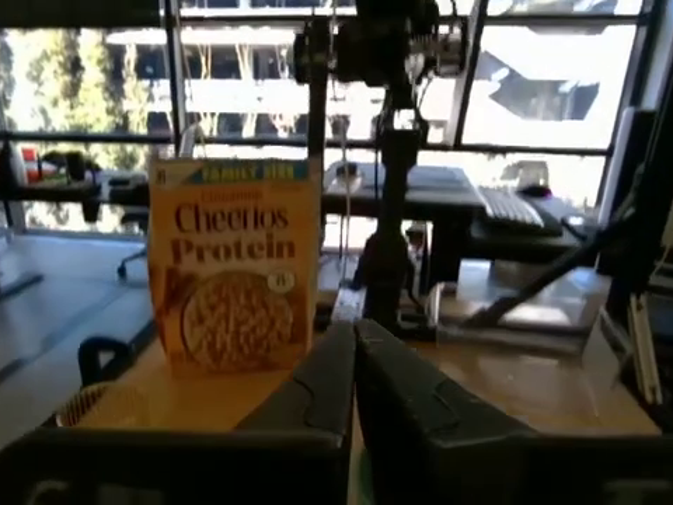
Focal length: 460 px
- the depth at pixel (42, 278)? A rough figure will do. Don't use digits.
- three hundred three centimetres
- What's the additional depth of pixel (553, 209) compared with pixel (446, 465)? A rough figure will do. Don't use digits.
- one hundred thirty centimetres
- How far from the camera would you say pixel (104, 146) is? A rough figure will do. Don't use digits.
- three hundred forty-eight centimetres
